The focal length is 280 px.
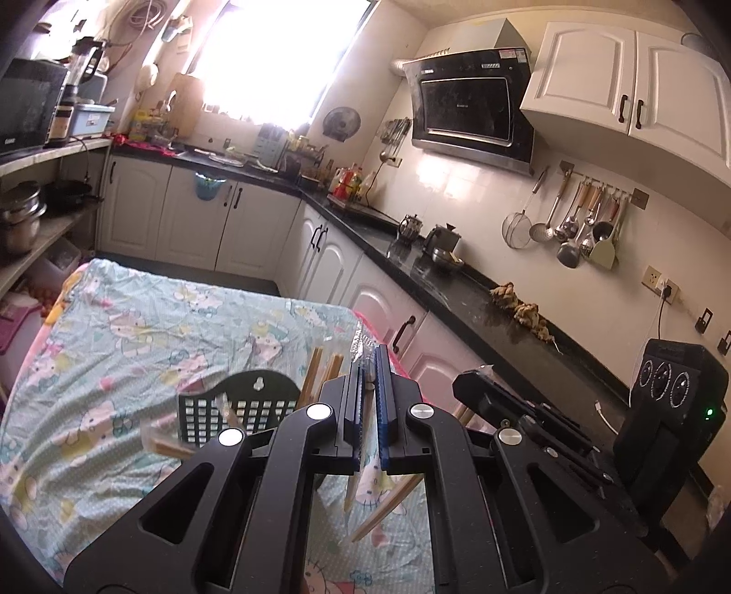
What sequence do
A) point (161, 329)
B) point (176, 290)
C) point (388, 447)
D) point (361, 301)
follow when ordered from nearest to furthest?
point (388, 447), point (161, 329), point (176, 290), point (361, 301)

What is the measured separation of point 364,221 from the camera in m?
1.34

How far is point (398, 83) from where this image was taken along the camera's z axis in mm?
1924

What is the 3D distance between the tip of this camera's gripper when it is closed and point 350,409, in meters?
0.05

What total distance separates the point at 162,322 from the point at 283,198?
128.6 cm

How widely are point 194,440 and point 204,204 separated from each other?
146.3 centimetres

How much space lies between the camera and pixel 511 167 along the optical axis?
1.05 metres

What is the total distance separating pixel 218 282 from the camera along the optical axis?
1538 millimetres

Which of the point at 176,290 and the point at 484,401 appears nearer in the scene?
the point at 484,401

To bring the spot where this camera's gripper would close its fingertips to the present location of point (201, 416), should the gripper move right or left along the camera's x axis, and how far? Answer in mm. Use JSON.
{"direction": "left", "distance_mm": 174}

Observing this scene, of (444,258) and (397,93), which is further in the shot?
(397,93)

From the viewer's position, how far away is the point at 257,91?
1602 mm

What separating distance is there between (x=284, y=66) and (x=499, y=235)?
1954mm

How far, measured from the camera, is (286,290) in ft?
5.33

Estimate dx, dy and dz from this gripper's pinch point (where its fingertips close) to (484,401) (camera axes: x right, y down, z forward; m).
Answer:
(0.064, 0.024, 0.002)

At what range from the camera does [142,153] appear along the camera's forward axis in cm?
100.7

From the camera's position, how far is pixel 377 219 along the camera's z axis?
1366 millimetres

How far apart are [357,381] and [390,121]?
2.31 meters

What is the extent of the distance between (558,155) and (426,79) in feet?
2.78

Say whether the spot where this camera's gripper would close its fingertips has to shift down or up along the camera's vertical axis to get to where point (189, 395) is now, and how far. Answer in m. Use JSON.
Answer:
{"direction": "down", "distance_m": 0.069}

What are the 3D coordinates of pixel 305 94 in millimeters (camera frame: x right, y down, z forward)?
(-462, -1538, 1779)

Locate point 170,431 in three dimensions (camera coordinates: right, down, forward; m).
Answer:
(-0.254, 0.183, 0.269)

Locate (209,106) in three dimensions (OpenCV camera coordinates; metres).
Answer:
(-1.117, -1.321, 1.467)

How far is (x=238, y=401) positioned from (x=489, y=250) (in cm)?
119.6

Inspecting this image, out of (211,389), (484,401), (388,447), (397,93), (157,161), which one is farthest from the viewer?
(397,93)

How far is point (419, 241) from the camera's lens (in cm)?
152.2

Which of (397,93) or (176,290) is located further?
(397,93)
